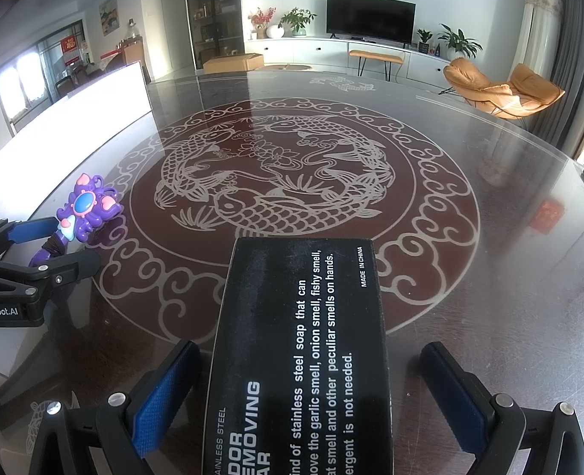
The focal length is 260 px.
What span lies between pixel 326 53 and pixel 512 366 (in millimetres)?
3092

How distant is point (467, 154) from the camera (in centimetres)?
23.1

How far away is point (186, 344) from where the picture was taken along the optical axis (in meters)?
0.098

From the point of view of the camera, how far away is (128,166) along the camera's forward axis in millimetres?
245

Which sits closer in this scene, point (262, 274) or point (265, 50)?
point (262, 274)

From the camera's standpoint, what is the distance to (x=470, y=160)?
223 millimetres

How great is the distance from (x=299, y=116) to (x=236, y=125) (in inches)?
2.89

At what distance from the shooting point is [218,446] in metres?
0.058

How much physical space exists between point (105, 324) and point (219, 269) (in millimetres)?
81

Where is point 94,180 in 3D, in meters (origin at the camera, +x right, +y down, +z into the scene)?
(-0.169, -0.053, 0.174)

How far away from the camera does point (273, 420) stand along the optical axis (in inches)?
2.52

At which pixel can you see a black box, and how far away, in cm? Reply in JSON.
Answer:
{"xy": [300, 376], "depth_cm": 7.4}

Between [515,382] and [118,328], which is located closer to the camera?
[515,382]

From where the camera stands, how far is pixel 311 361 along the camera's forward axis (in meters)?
0.078

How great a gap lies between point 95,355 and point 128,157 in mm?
237

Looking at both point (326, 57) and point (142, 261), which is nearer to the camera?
point (142, 261)

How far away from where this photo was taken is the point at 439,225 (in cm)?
15.9

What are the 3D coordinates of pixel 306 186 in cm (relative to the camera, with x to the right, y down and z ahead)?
(1.1, -3.8, 19.0)
